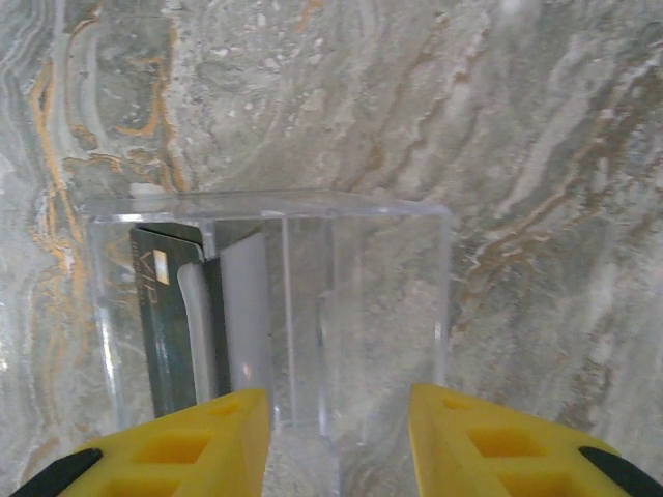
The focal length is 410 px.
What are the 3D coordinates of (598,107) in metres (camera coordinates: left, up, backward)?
(-0.124, 0.066, -0.187)

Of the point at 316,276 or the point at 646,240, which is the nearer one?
the point at 316,276

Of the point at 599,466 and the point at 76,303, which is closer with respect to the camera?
the point at 599,466

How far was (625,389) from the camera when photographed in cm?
22.5

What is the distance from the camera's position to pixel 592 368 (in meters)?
0.217

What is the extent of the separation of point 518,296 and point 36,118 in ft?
0.709

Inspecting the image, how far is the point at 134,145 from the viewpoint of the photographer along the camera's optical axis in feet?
0.493

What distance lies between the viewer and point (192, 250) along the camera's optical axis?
0.116 metres

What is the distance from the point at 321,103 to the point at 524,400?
18.1 centimetres

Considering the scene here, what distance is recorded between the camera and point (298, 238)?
0.557ft

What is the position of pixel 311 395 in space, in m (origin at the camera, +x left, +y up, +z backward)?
(0.010, -0.067, -0.186)

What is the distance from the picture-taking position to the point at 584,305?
0.208 metres

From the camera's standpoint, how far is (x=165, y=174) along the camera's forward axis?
154mm

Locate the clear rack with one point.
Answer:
(363, 281)

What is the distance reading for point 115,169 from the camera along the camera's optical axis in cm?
15.1

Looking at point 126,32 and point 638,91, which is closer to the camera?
point 126,32

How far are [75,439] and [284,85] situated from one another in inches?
6.64

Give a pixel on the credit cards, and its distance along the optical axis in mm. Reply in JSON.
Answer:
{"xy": [167, 322], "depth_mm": 138}

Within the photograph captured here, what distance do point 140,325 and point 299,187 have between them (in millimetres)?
86
